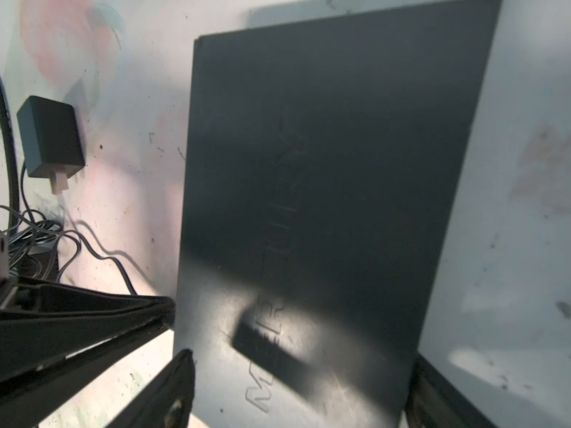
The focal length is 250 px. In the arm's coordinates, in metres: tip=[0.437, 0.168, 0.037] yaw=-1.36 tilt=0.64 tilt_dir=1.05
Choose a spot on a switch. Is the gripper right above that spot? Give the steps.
Switch: at (333, 181)
Spot straight below the gripper: (288, 360)
Offset right in the picture ~ 0.018 m
Offset up in the picture ~ 0.064 m
Picture right, in the arm's axes = (cos(yaw), sin(yaw)) = (cos(-1.36), sin(-1.36)) = (0.209, -0.978)
Picture up, in the arm's axes = (-sin(yaw), cos(yaw)) = (0.978, 0.209)
Move = offset right * picture right + offset up * picture up = 0.018 * (0.209, -0.978) + 0.064 * (0.978, 0.209) = (0.066, -0.004) m
Goal = tip + move = (0.437, 0.168) + (0.066, -0.004) = (0.503, 0.164) m
Length of the move = sqrt(0.066**2 + (-0.004)**2) = 0.066 m
Lined up (within 0.02 m)? 0.066 >= 0.02, so no
